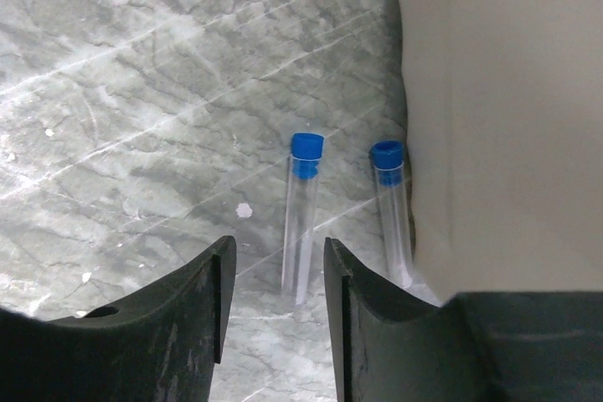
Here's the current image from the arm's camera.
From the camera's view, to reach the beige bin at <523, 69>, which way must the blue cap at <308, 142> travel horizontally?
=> Right
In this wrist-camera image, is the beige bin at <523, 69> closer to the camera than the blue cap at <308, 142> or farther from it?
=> Closer
